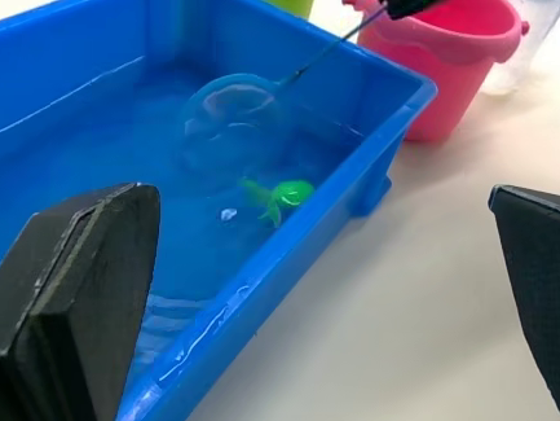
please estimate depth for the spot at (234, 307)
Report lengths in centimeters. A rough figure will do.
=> approximately 18 centimeters
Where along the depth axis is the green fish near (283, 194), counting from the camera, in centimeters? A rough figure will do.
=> approximately 30 centimeters
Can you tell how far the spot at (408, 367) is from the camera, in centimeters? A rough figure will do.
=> approximately 25 centimeters
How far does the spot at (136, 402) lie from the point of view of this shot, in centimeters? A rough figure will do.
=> approximately 15 centimeters
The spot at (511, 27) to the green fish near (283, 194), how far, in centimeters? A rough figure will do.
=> approximately 20 centimeters
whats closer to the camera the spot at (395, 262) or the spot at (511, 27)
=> the spot at (395, 262)
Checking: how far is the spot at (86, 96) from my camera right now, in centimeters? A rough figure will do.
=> approximately 32 centimeters
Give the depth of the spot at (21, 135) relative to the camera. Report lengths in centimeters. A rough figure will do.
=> approximately 29 centimeters
